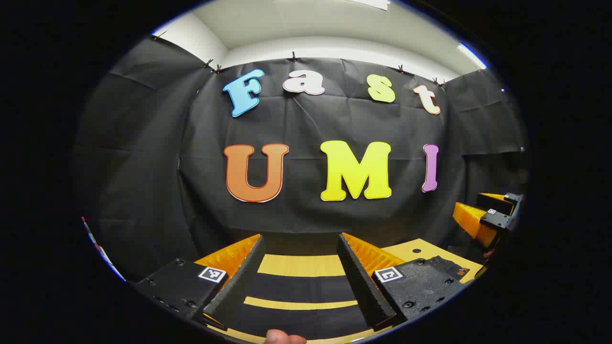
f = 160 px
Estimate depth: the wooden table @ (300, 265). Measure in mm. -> 584mm
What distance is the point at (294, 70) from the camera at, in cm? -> 64cm
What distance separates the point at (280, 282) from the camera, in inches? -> 17in
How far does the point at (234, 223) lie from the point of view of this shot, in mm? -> 600mm
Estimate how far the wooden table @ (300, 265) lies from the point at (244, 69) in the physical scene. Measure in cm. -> 123cm
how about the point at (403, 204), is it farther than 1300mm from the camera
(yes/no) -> no
